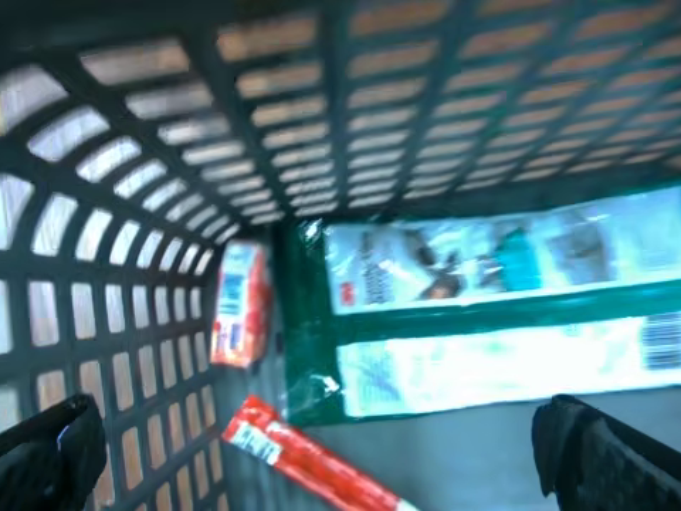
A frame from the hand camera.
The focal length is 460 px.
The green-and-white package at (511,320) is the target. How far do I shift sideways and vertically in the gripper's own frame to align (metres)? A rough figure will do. 0.13 metres to the right; 0.10 metres down
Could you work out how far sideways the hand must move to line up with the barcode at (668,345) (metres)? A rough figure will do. 0.23 metres to the right
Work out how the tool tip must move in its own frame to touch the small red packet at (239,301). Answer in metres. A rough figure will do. 0.05 metres to the left; 0.07 metres down; 0.16 metres forward
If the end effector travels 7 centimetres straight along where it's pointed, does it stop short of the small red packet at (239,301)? Yes
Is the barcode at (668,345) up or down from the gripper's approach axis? Down
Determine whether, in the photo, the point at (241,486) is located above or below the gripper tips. Below
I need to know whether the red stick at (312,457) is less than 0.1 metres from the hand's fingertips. No
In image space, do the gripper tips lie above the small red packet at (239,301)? No
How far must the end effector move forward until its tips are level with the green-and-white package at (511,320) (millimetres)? 192 millimetres
